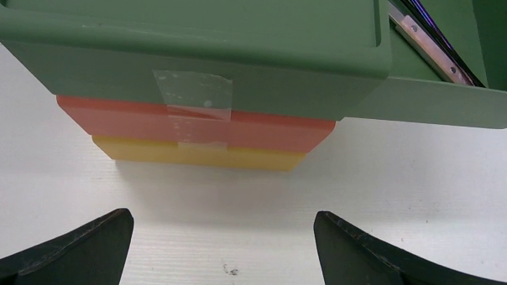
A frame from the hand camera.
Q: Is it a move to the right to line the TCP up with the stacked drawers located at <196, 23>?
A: Nope
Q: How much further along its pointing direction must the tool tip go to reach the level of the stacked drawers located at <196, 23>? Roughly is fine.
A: 3 in along the approach axis.
